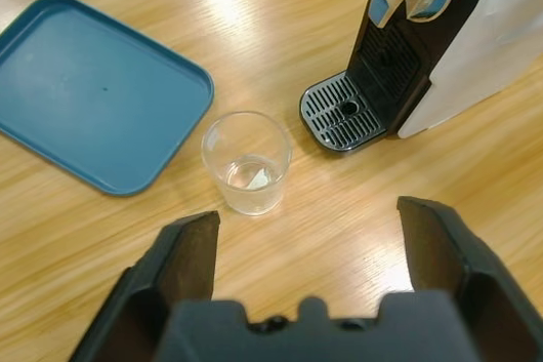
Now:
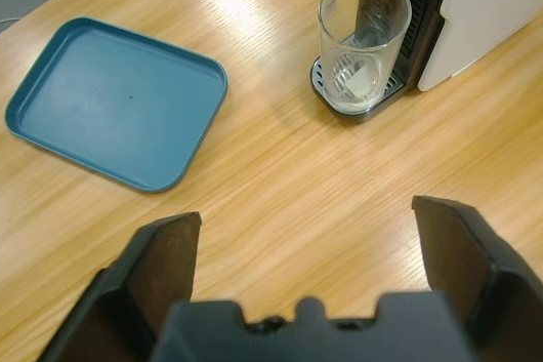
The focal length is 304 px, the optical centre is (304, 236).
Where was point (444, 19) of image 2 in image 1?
[431, 83]
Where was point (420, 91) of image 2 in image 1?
[399, 138]
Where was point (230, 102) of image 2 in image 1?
[213, 113]
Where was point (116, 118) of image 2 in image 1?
[85, 109]
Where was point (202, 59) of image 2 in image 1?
[188, 64]
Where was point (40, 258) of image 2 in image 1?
out of view
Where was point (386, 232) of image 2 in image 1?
[353, 267]
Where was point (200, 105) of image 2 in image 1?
[181, 111]
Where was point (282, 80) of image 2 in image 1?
[269, 101]
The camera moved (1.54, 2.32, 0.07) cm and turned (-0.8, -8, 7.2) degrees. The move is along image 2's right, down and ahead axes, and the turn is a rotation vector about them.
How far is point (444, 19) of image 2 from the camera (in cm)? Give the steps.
In image 1: (431, 83)
Lens distortion: small
Corrected for the turn = (431, 83) rotated by (0.8, 8, -7.2) degrees = (463, 48)
Shift in y = 48 − 19 = 29 px
Pixels from centre = 48 − 236 = -188 px
Depth = (focal length × move down − pixels from centre × move ahead) / shift = (304 × 2.32 − (-188) × 0.07) / 29 = (705.28 − (-13.16)) / 29 = 718.44 / 29 = 24.8 cm
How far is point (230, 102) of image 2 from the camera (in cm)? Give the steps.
In image 1: (213, 113)
Lens distortion: small
Corrected for the turn = (213, 113) rotated by (0.8, 8, -7.2) degrees = (243, 122)
Shift in y = 122 − 102 = 20 px
Pixels from centre = 122 − 236 = -114 px
Depth = (focal length × move down − pixels from centre × move ahead) / shift = (304 × 2.32 − (-114) × 0.07) / 20 = (705.28 − (-7.98)) / 20 = 713.26 / 20 = 35.7 cm
